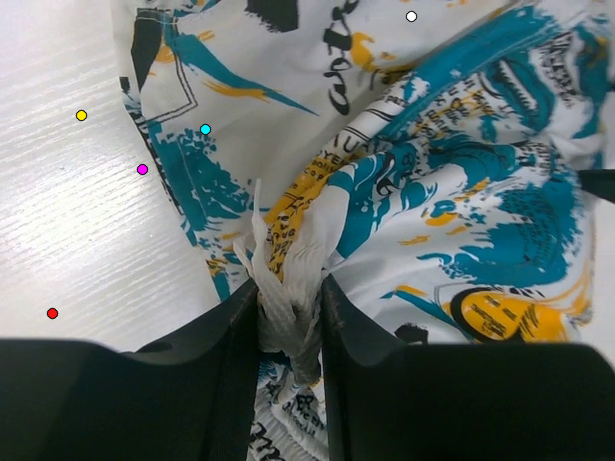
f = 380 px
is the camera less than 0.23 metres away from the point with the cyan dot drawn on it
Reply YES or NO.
YES
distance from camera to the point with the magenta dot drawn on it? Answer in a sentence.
Looking through the camera, the point with the magenta dot drawn on it is about 0.180 metres away.
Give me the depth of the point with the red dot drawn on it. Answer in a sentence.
The distance from the camera to the point with the red dot drawn on it is 0.188 metres.
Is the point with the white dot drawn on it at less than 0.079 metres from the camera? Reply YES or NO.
NO
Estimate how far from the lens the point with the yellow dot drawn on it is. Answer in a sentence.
The z-distance from the camera to the point with the yellow dot drawn on it is 0.167 metres.
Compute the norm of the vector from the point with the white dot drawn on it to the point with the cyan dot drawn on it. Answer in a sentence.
The distance of the point with the white dot drawn on it from the point with the cyan dot drawn on it is about 0.100 metres.
